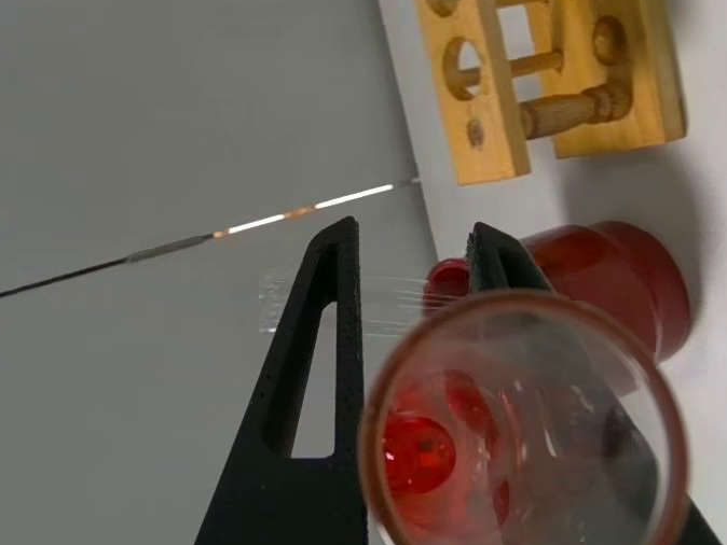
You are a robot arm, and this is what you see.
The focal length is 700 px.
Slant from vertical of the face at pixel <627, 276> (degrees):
2
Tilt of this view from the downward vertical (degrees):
67
